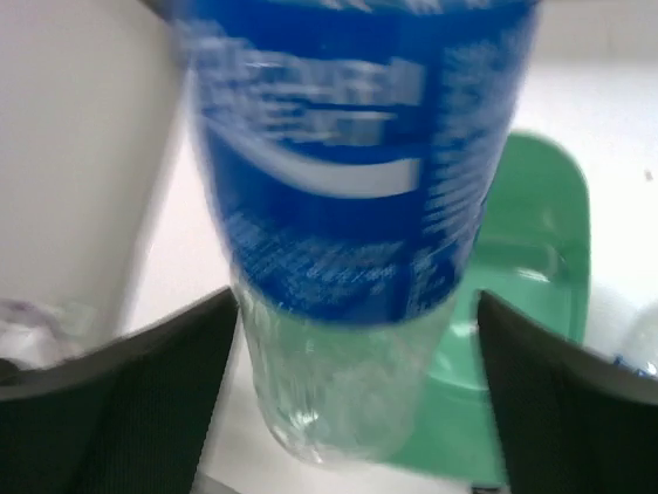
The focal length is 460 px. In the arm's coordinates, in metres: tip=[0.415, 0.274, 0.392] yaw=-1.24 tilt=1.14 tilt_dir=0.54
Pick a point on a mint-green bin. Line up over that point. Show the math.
Mint-green bin: pixel (532, 253)
Spot straight below the gripper: (518, 330)
Gap right in the image ≈ 0.024 m
Gap up in the image ≈ 0.076 m
Image right, in the arm's axes = (cos(yaw), sin(yaw)) = (cos(-1.24), sin(-1.24)) = (0.325, -0.946)
Image up, in the arm's axes = (-sin(yaw), cos(yaw)) = (0.946, 0.325)
Move = gap right * image right + gap up * image up = 0.024 * (0.325, -0.946) + 0.076 * (0.946, 0.325) = (0.080, 0.002) m
New position = tip + move = (0.415, 0.274) + (0.080, 0.002) = (0.495, 0.276) m
Distance to move = sqrt(0.080^2 + 0.002^2) = 0.080 m
Lined up before the move (within 0.02 m)? 0.080 >= 0.02, so no
